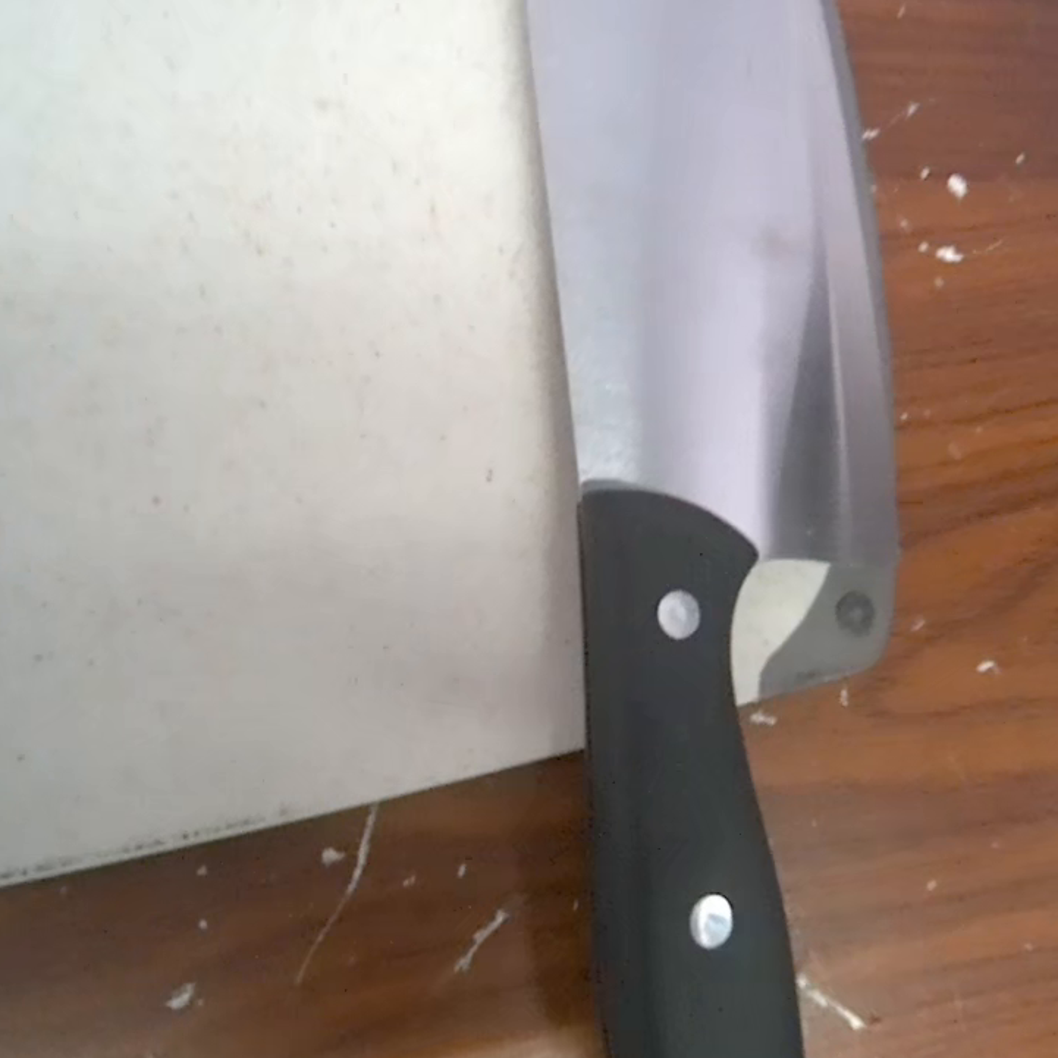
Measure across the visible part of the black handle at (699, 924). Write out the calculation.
Actual size: about 3.2 cm
Opposite edges: (593, 940), (784, 913)
Size in pixels = sqrt((784 - 593)^2 + (940 - 913)^2) = 193 px
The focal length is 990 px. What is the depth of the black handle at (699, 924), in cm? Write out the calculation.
Distance from the camera = focal length * actual size / size in pixels = 990 * 3.2 / 193 = 16.4 cm
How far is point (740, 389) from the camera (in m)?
0.192
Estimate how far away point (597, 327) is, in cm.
18.6
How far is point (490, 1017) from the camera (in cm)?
17.3
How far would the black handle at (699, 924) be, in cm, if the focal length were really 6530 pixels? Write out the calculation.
Distance from the camera = focal length * actual size / size in pixels = 6530 * 3.2 / 193 = 108.3 cm
